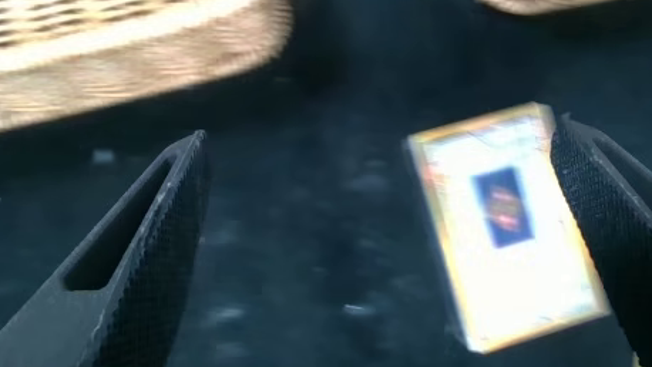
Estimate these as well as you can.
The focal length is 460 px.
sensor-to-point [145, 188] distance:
95 millimeters
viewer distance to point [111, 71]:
173 millimeters
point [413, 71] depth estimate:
212 millimeters
